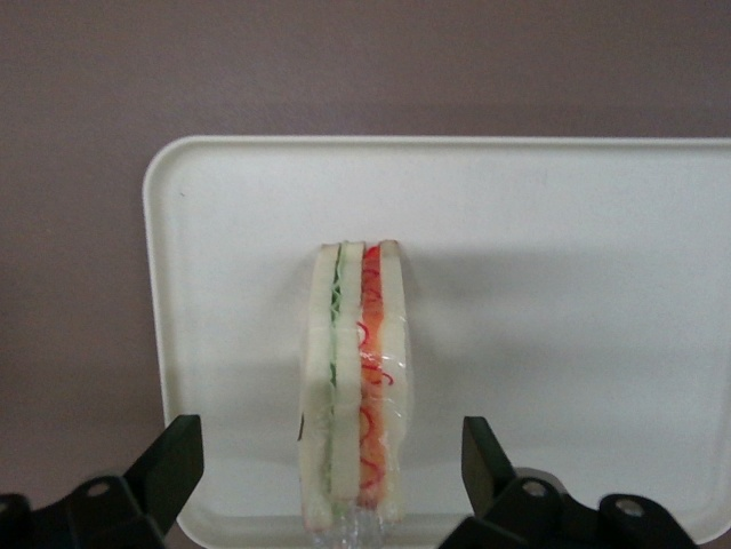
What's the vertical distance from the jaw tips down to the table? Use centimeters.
11.4
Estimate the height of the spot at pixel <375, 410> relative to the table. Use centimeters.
8.8
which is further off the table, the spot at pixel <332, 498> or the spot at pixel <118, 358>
spot at pixel <332, 498>
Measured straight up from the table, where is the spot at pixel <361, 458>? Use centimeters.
9.6
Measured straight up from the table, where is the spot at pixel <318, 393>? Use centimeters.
8.6
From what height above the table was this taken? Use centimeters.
26.4
